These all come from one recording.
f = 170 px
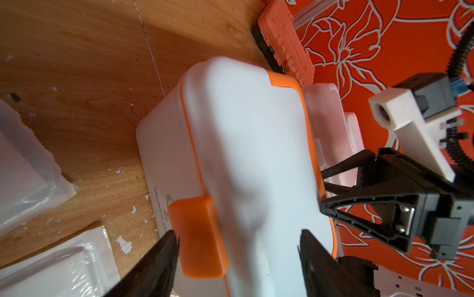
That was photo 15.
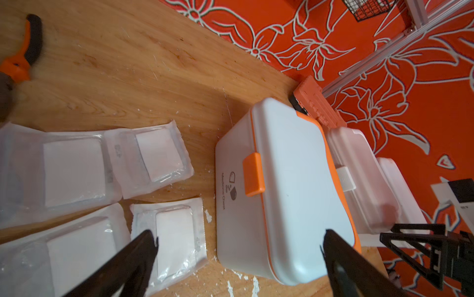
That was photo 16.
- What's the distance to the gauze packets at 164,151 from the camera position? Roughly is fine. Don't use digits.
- Twenty-seven centimetres.
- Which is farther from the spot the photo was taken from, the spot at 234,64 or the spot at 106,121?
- The spot at 234,64.
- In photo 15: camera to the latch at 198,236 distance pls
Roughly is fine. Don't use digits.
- Ten centimetres.
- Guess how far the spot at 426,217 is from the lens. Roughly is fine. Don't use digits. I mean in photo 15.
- Fourteen centimetres.
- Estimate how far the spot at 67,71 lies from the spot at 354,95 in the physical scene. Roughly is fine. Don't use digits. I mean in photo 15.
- Seventy-three centimetres.
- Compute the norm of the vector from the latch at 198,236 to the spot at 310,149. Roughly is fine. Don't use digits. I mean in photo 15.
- Fourteen centimetres.
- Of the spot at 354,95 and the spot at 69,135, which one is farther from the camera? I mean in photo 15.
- The spot at 354,95.
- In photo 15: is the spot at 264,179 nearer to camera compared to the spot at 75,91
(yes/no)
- Yes.
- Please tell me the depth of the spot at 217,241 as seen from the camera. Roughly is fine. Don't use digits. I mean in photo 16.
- Twenty-seven centimetres.
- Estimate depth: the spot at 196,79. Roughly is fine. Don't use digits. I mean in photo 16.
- Thirty-eight centimetres.
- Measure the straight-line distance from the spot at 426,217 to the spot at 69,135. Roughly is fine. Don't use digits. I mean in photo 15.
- Thirty-three centimetres.
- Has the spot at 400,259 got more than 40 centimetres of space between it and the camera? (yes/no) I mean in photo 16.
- Yes.
